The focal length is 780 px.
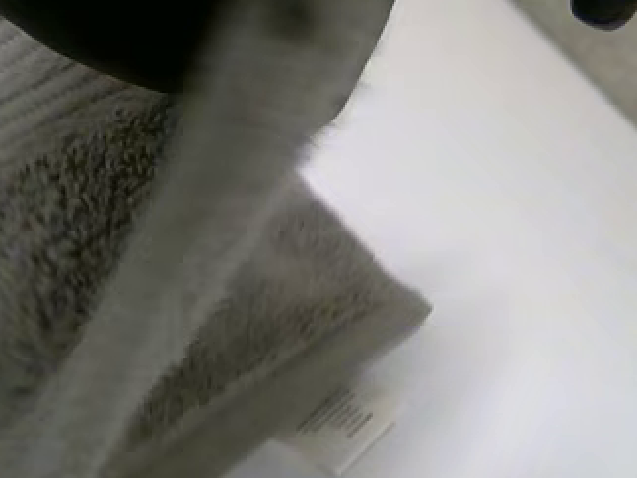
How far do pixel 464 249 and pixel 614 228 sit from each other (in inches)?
5.48

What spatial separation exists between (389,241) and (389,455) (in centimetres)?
11.7

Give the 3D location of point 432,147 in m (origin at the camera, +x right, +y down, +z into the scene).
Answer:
(0.068, -0.055, 0.466)

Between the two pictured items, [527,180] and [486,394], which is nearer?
[486,394]

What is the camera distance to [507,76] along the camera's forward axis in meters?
0.56

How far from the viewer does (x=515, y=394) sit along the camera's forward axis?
0.37 meters

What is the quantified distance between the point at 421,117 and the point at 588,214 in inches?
4.92

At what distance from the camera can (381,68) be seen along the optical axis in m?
0.49

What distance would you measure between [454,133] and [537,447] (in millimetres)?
206

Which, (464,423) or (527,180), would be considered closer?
(464,423)

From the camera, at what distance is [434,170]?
45.2 centimetres

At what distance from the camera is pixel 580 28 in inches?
24.71

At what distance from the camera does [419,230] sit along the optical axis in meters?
0.41

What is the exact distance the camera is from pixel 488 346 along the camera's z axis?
37.8 centimetres

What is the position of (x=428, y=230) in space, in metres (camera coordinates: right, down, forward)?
(0.059, -0.005, 0.415)

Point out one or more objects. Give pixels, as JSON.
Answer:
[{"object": "small label", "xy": [348, 425]}]

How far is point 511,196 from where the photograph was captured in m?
0.47
